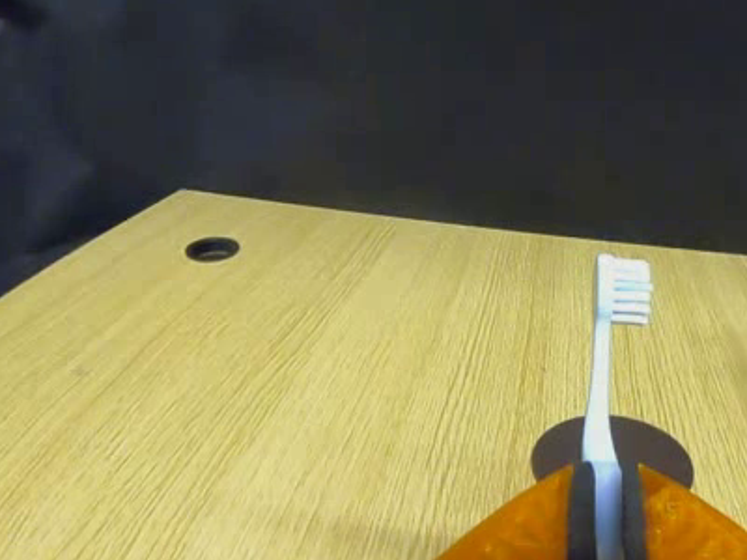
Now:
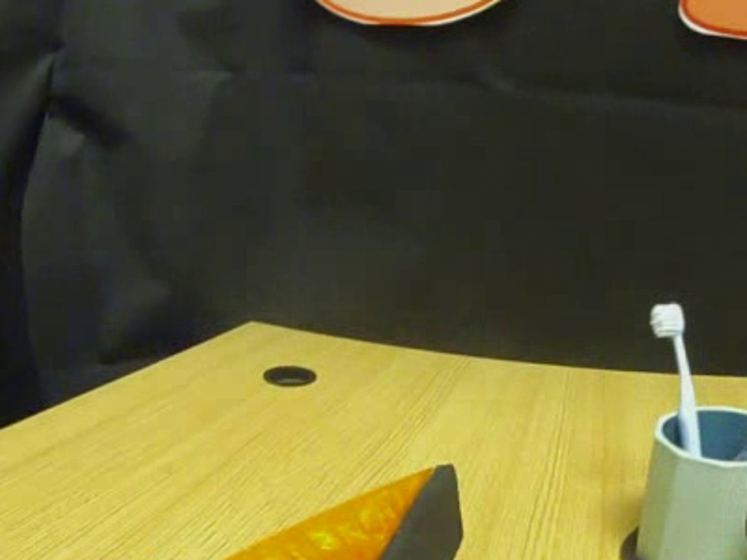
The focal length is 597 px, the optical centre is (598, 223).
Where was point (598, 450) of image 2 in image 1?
[526, 325]
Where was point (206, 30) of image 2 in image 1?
out of view
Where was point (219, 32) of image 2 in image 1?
out of view
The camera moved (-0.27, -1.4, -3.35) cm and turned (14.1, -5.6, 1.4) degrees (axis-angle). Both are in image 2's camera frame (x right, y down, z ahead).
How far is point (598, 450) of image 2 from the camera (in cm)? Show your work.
Match in image 1: (526, 325)
Lens distortion: too large to triangulate
Estimated depth: about 48.4 cm
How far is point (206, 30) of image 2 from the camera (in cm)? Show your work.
Match in image 1: out of view, so can't triangulate
Estimated depth: about 55.1 cm
